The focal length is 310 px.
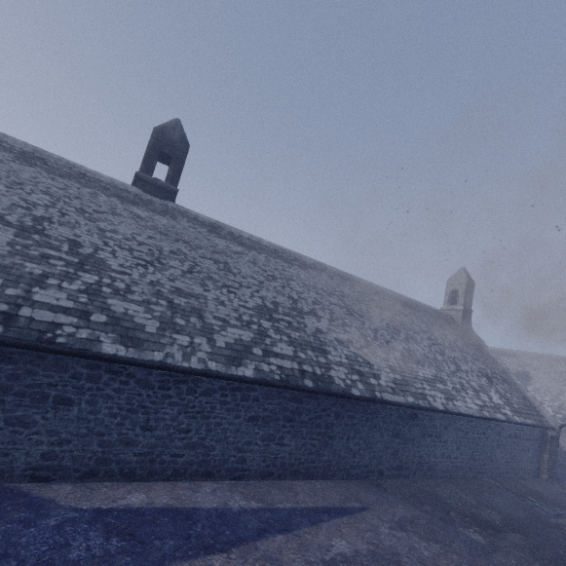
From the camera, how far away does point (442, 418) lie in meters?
13.1

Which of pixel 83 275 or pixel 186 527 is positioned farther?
pixel 83 275

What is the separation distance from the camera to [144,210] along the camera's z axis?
13396 mm

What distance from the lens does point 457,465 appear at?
13397mm

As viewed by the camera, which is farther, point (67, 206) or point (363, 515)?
point (67, 206)

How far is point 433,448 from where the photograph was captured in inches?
500

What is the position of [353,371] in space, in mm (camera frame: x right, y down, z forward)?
(2691, 3416, 11680)

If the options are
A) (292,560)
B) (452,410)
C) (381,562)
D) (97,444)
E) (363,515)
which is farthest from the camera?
(452,410)

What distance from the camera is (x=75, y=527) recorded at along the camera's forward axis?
18.5ft

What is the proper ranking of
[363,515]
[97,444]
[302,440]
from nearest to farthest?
[97,444] → [363,515] → [302,440]

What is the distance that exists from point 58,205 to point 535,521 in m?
19.8

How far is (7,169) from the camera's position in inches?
427

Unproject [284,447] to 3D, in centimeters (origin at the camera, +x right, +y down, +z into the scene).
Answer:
(7, 514, 949)

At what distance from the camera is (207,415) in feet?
27.8

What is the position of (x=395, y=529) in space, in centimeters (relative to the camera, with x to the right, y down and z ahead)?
(298, 657, 793)

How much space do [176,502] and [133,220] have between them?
971cm

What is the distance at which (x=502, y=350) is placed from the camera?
3469 centimetres

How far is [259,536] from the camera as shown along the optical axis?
21.3ft

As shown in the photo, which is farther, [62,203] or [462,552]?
[62,203]

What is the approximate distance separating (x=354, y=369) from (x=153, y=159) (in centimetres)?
1261

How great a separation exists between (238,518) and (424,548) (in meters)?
4.67

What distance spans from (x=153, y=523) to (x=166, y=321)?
15.5 feet

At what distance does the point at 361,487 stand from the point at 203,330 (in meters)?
7.46
